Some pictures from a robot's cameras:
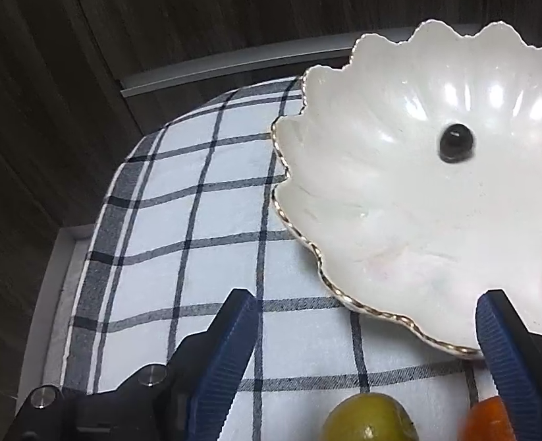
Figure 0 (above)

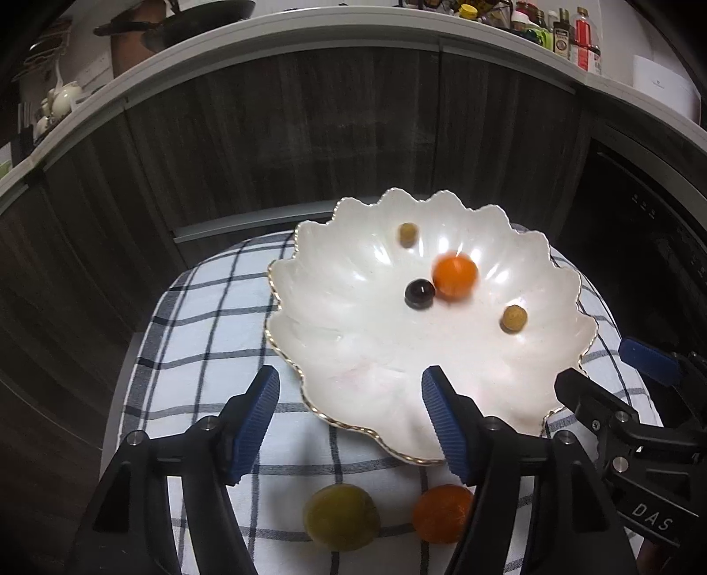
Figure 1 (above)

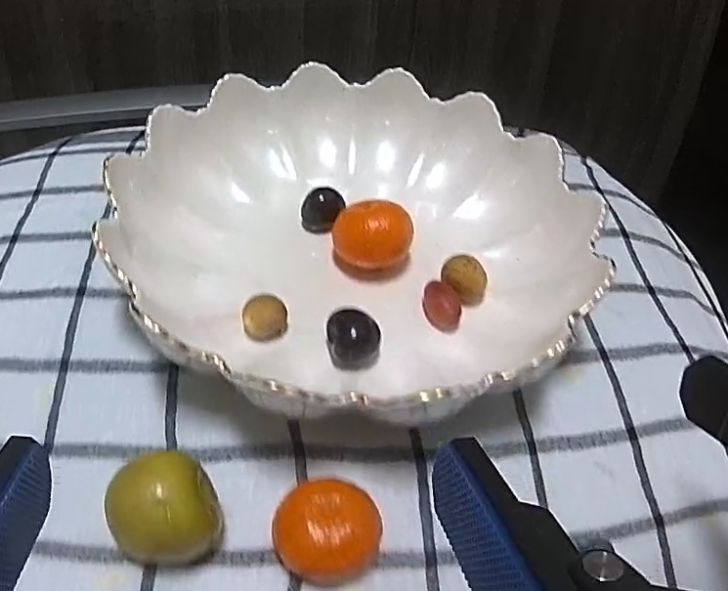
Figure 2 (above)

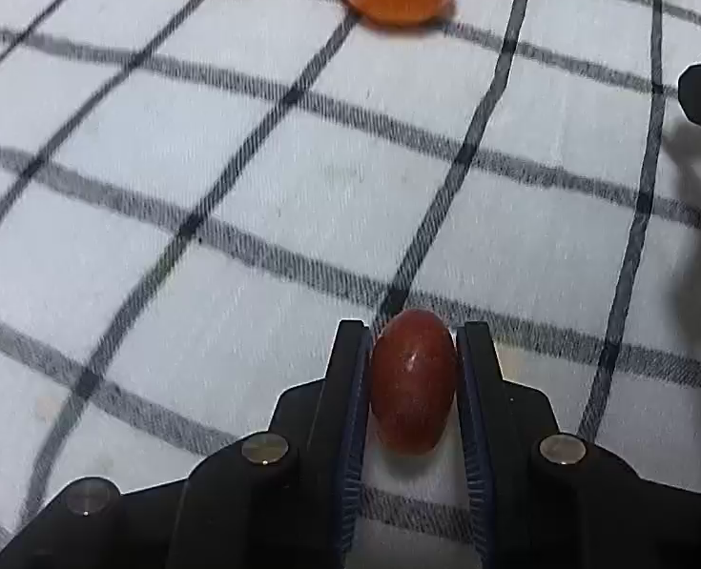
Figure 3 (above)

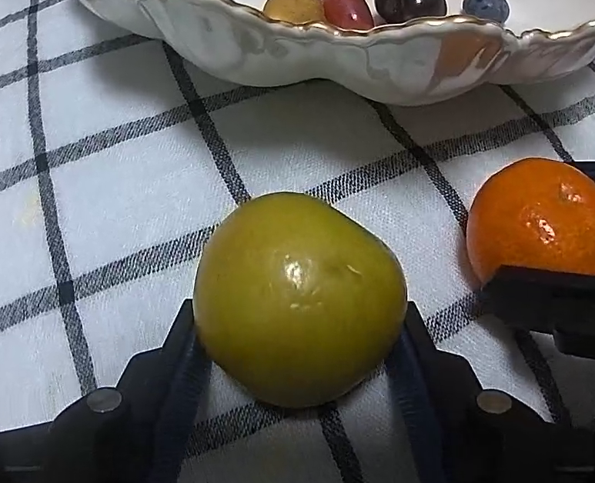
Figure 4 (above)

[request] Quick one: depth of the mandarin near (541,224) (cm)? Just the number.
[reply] 10.9
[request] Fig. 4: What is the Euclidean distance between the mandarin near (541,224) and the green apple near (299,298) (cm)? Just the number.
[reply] 6.6
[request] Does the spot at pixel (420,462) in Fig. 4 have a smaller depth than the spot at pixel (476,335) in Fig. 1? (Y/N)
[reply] Y
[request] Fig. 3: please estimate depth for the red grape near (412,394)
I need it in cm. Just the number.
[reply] 11.4
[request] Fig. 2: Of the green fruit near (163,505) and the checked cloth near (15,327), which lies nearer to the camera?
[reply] green fruit
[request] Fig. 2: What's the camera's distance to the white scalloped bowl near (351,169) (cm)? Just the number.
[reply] 42.0
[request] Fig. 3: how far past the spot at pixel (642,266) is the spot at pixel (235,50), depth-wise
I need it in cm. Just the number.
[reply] 3.2
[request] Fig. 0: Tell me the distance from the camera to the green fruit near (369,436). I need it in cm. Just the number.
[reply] 16.1
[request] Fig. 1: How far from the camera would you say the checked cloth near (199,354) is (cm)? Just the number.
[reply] 23.7
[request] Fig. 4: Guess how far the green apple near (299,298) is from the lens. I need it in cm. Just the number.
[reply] 9.2
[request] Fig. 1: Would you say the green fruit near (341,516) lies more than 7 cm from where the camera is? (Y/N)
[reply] Y
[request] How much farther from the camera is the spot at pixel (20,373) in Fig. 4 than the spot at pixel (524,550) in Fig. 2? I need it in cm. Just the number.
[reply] 3.2
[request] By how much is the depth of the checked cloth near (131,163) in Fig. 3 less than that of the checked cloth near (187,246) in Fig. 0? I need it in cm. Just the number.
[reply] 13.0
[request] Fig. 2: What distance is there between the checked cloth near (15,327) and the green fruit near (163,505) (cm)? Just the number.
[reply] 16.7
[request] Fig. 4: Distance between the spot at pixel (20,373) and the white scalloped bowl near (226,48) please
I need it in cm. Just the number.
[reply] 10.9
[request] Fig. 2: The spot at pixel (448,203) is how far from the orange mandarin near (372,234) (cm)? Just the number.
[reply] 9.3
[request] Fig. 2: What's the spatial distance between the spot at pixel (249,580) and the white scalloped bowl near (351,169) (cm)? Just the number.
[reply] 28.6
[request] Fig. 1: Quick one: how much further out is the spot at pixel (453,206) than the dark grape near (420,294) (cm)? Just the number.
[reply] 4.2
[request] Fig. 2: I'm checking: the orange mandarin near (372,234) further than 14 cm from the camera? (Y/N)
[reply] Y
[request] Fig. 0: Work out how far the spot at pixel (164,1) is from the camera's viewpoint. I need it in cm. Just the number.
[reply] 50.3
